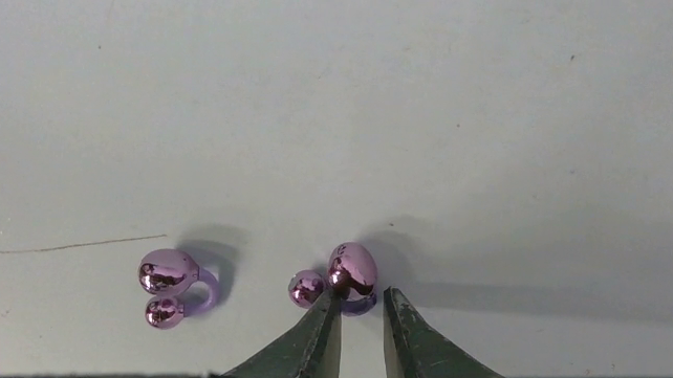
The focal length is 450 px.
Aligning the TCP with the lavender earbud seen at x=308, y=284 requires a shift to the left.
